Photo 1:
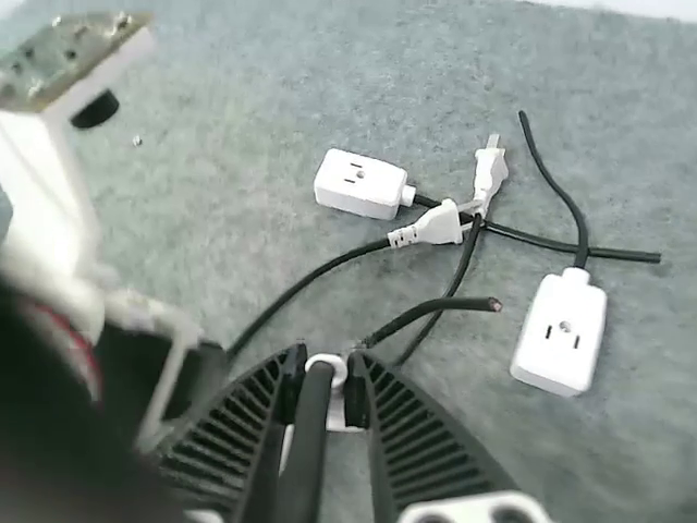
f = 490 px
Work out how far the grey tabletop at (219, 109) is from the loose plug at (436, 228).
199 millimetres

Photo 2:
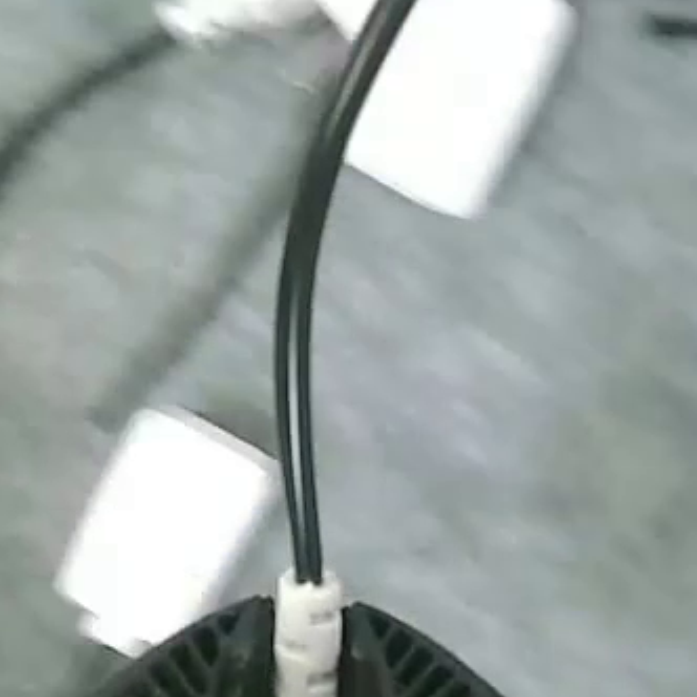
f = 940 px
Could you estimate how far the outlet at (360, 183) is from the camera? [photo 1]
275 millimetres

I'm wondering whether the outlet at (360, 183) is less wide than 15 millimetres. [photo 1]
no

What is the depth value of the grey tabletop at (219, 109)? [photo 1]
361 millimetres

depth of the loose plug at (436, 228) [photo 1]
259 millimetres

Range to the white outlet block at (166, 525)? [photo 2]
229 millimetres

